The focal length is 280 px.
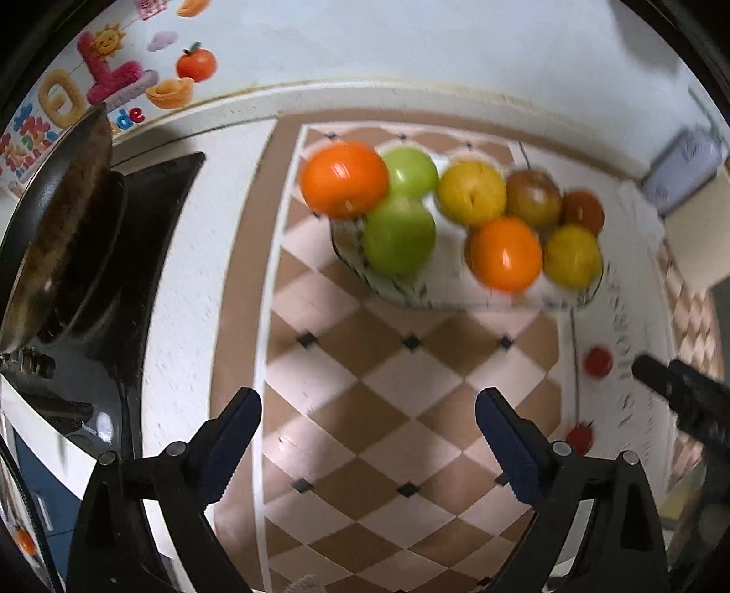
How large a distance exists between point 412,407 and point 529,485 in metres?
0.145

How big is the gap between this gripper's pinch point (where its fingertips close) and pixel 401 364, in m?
0.085

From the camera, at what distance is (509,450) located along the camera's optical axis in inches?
2.96

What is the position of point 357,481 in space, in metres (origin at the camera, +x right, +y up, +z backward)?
(-0.008, -0.131, -0.185)

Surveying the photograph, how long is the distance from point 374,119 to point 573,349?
1.124 feet

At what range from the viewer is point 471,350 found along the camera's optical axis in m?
0.214

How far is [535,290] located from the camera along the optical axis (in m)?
0.216

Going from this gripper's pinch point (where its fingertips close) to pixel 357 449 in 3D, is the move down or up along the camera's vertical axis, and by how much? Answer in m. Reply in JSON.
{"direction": "down", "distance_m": 0.071}

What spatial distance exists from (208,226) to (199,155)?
13.1 cm

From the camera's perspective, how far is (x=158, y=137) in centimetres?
28.2

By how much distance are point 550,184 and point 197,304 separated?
33.6 cm

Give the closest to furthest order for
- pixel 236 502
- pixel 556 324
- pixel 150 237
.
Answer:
pixel 236 502 < pixel 556 324 < pixel 150 237

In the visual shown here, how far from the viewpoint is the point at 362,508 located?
0.178 m

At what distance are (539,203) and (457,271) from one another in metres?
0.097

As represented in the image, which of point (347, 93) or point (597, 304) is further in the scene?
point (347, 93)

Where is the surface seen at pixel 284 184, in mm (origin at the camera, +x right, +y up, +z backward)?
(-85, 130, -261)

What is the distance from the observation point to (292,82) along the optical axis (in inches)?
10.25

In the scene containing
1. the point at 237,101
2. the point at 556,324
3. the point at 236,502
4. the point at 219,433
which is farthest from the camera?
the point at 237,101

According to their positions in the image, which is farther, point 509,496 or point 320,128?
point 320,128

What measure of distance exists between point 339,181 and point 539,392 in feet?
0.756

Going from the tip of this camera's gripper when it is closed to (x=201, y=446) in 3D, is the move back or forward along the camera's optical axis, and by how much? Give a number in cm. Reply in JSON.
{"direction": "back", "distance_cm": 6.4}

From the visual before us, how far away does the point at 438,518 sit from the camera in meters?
0.174

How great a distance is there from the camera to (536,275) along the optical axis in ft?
0.603

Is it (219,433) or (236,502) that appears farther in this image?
(236,502)

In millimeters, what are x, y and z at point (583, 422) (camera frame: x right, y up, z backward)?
(208, -108, -192)

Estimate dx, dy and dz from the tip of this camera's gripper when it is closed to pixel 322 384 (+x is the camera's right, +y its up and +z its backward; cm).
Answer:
(-3.4, -2.3, -7.6)

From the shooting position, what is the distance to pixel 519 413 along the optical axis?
0.198 meters
